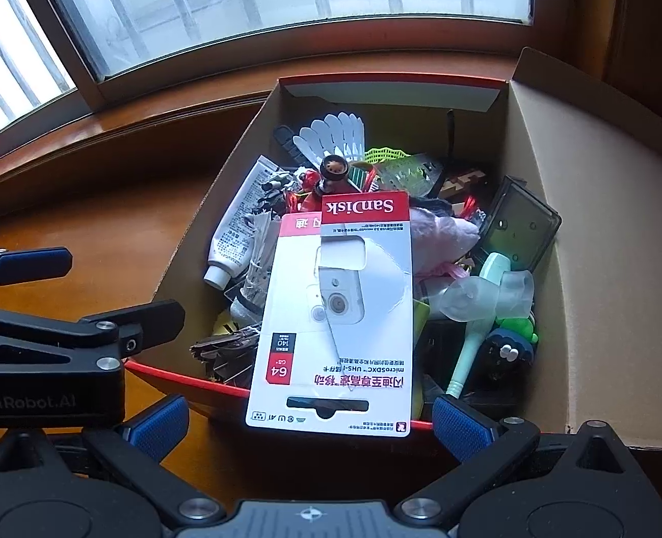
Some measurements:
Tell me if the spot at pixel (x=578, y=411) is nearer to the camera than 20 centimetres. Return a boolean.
True

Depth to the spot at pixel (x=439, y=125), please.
37 centimetres.

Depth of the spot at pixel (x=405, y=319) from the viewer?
17 centimetres.

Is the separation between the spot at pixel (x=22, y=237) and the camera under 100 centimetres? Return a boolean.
True

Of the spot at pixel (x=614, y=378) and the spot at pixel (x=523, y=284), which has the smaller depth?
The spot at pixel (x=614, y=378).

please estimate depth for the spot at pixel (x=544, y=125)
26 centimetres.

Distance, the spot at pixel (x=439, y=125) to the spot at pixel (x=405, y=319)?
27 centimetres.

